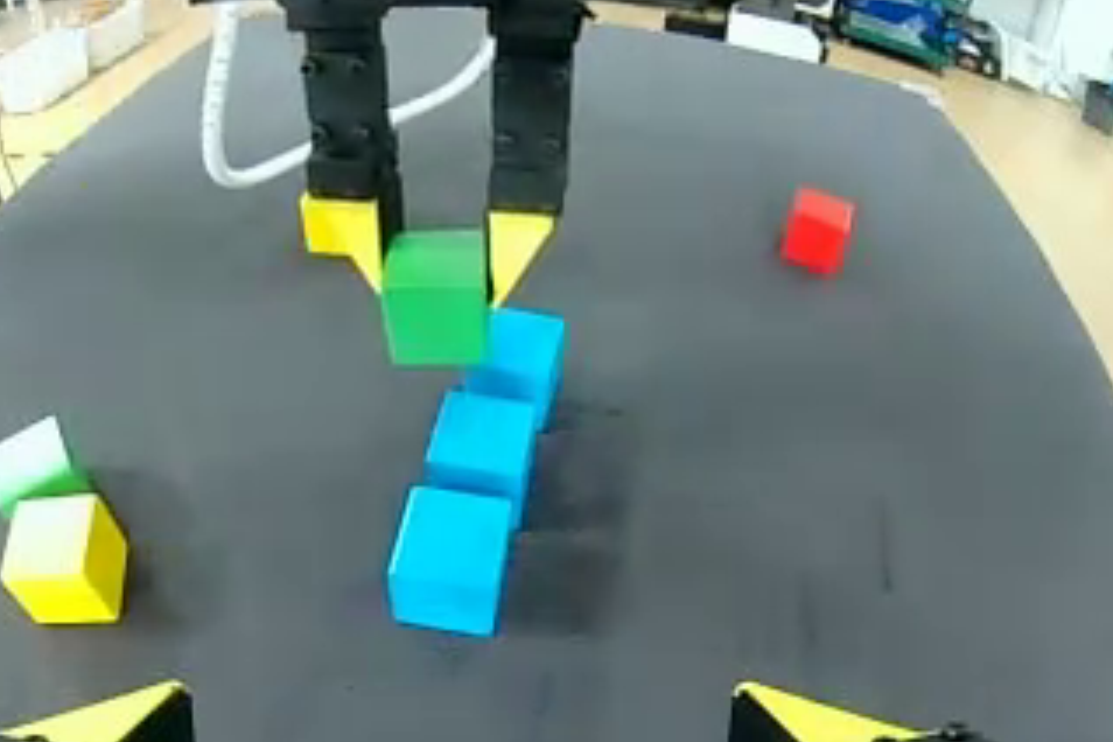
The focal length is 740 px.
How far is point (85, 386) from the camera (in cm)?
27.9
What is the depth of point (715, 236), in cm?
36.3
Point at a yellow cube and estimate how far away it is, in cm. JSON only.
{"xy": [64, 565], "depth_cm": 18.9}
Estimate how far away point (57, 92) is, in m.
2.45
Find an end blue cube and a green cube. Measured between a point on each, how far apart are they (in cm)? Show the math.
End blue cube: pixel (453, 540), depth ≈ 20.1 cm
Green cube: pixel (439, 267), depth ≈ 21.3 cm
Difference in the image plane ≈ 7.8 cm
Depth difference = 21.3 − 20.1 = 1.2 cm
Distance = √(difference in the image plane² + depth difference²) = √(7.8² + 1.2²) = 7.9 cm
